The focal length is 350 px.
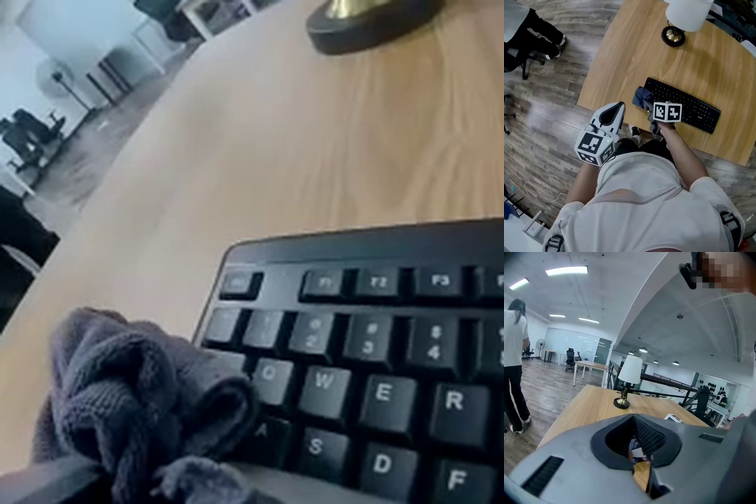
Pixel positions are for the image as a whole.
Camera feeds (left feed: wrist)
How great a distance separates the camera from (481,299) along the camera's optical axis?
0.317 ft

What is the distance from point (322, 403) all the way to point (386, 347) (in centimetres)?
2.5

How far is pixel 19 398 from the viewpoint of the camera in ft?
0.698

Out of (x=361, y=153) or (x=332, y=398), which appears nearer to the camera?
(x=332, y=398)

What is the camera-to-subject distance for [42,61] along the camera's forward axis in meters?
4.654

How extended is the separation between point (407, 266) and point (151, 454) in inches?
3.75

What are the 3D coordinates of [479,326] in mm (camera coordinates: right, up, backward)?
(63, -19, -92)

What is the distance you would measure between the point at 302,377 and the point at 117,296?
0.540ft

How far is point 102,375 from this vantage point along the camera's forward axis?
0.249 ft

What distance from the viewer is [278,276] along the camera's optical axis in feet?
0.462

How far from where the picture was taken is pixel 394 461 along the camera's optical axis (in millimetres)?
82

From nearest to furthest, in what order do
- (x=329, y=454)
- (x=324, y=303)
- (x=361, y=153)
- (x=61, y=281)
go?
1. (x=329, y=454)
2. (x=324, y=303)
3. (x=361, y=153)
4. (x=61, y=281)

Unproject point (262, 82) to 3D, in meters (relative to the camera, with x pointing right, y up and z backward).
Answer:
(0.015, 0.169, -0.340)

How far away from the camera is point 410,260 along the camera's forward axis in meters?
0.117

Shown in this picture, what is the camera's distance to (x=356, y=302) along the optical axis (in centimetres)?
11.8

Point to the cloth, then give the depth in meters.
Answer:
(123, 401), 0.071 meters

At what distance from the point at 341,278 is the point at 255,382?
4.6cm

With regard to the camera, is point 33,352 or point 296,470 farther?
point 33,352
